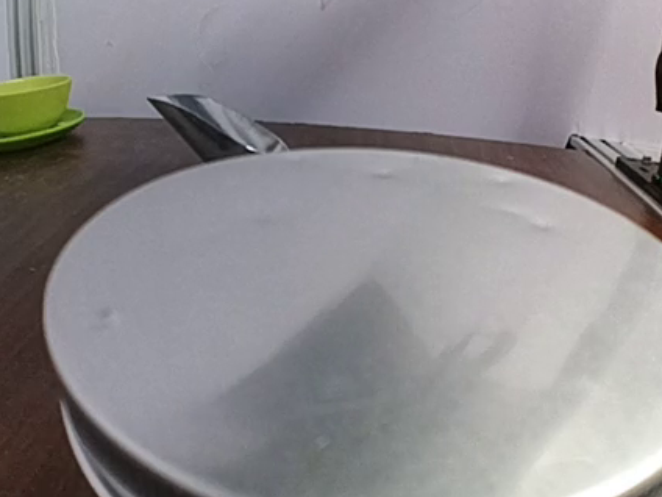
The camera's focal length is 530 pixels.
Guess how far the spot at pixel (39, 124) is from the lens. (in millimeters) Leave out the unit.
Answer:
483
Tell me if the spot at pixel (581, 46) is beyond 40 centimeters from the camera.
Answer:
yep
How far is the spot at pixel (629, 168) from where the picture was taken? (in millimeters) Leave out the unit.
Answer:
445
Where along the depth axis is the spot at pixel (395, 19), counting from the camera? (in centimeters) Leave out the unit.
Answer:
56.5
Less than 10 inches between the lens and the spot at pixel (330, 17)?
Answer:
nope
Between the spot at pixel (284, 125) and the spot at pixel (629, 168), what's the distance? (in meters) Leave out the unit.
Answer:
0.359
